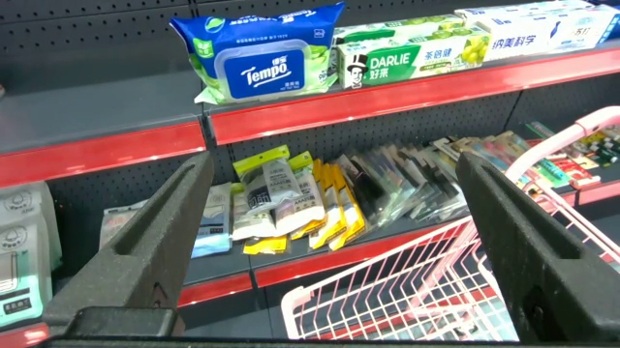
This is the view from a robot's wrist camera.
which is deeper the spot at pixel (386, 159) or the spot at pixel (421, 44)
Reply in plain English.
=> From the camera's viewpoint, the farther of the spot at pixel (386, 159) and the spot at pixel (421, 44) is the spot at pixel (386, 159).
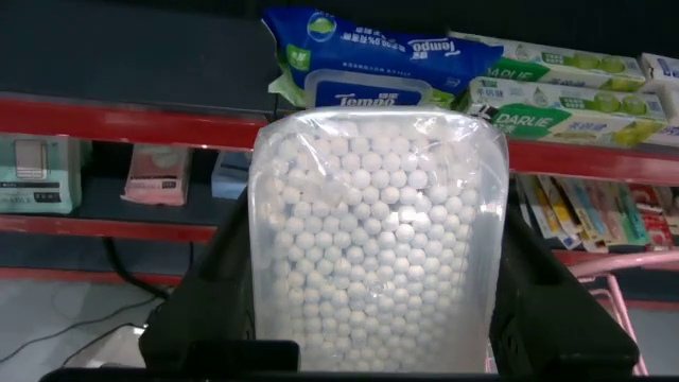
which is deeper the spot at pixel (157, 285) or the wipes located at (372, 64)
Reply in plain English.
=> From the camera's viewpoint, the farther of the spot at pixel (157, 285) and the wipes located at (372, 64) is the spot at pixel (157, 285).
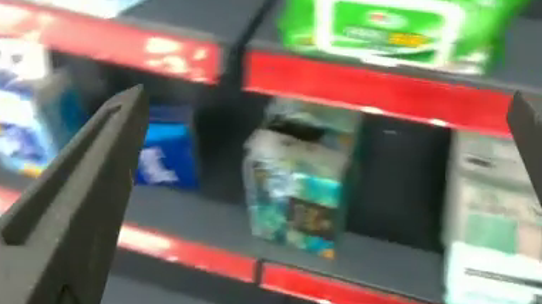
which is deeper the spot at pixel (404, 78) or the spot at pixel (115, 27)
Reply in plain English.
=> From the camera's viewpoint, the farther of the spot at pixel (404, 78) and the spot at pixel (115, 27) is the spot at pixel (115, 27).
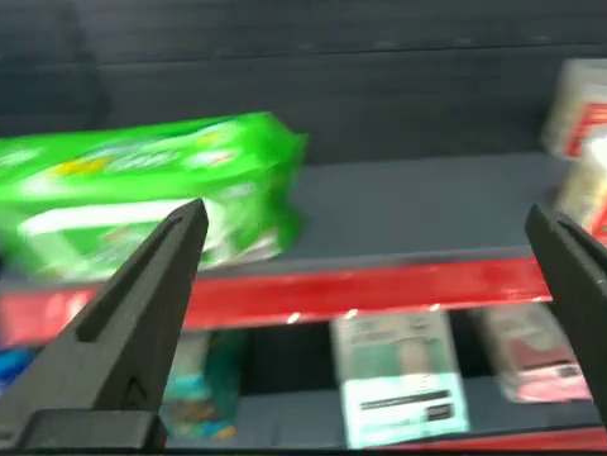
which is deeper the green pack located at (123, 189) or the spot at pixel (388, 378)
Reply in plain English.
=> From the camera's viewpoint, the farther of the green pack located at (123, 189) and the spot at pixel (388, 378) is the spot at pixel (388, 378).
